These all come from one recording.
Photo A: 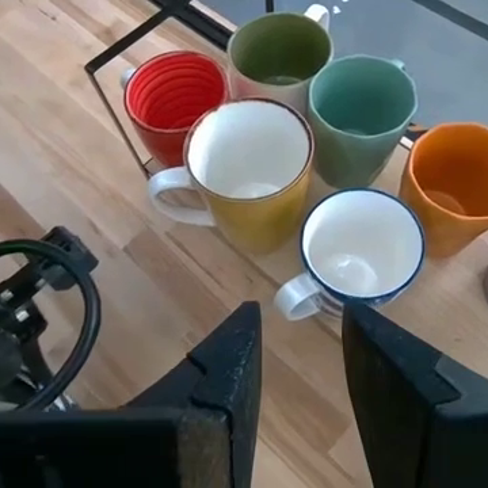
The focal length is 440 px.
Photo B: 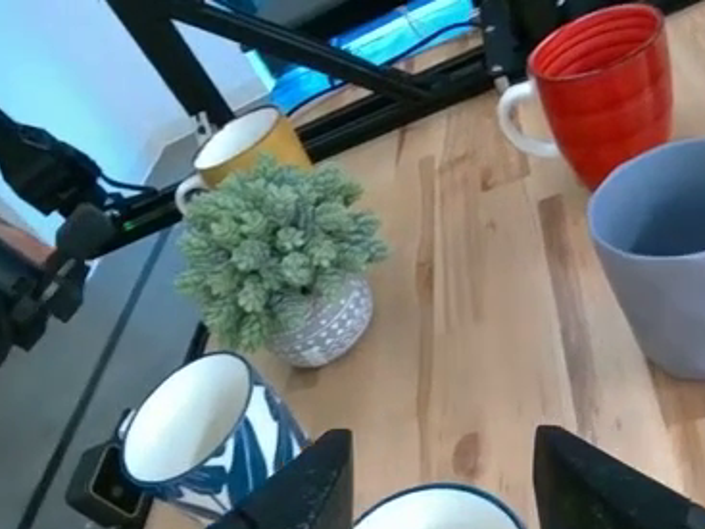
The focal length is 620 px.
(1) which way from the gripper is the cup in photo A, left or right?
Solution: right
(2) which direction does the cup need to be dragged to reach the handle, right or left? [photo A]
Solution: left
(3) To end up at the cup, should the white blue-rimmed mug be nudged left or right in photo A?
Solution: right
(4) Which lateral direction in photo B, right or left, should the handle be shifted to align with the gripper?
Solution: left
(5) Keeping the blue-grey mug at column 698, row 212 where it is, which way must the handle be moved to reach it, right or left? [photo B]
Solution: right
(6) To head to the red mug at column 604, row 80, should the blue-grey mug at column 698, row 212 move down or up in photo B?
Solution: up
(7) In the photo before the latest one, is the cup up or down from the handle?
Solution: up
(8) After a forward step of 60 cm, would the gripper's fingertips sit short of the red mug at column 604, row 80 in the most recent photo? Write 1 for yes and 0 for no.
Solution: 0
